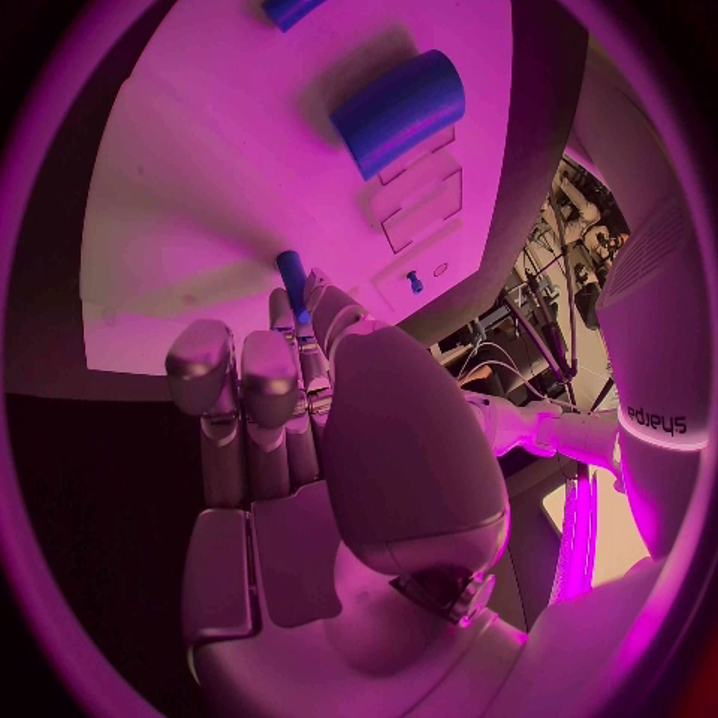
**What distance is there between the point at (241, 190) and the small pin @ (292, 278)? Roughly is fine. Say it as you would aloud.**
Six centimetres

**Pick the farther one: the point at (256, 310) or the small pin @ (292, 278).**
The point at (256, 310)

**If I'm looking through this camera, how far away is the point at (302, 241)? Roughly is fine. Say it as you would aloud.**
Fourteen centimetres

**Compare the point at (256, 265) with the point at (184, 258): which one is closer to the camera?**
The point at (184, 258)

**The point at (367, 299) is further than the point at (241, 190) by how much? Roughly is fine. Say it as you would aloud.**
Sixteen centimetres

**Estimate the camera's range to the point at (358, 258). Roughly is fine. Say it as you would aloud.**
Eighteen centimetres

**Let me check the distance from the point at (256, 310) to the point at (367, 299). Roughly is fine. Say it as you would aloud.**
Thirteen centimetres

